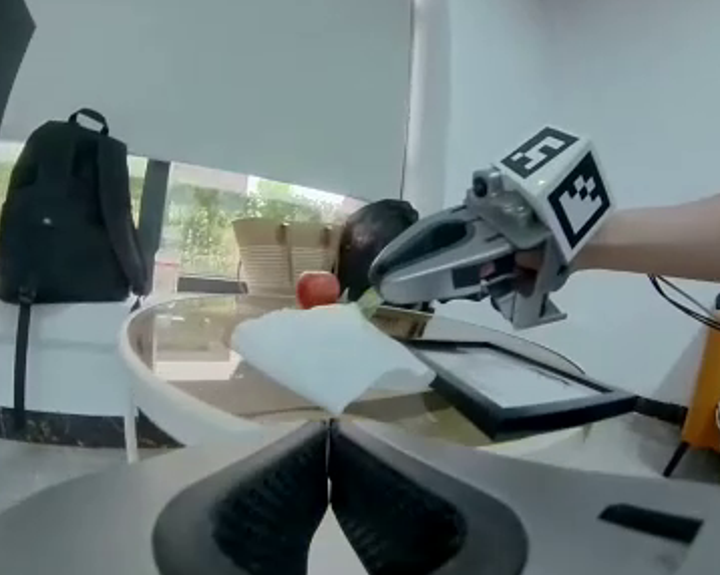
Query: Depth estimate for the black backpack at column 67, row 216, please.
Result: 20.1in.
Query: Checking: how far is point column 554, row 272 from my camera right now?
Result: 8.7in.
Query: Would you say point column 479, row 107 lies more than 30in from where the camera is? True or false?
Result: True.
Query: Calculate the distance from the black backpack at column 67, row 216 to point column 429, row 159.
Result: 48.0in.
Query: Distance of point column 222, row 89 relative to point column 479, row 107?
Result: 40.9in.
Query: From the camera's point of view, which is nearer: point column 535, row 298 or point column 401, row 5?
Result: Point column 535, row 298.
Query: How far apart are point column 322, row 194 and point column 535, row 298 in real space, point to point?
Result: 38.7in.
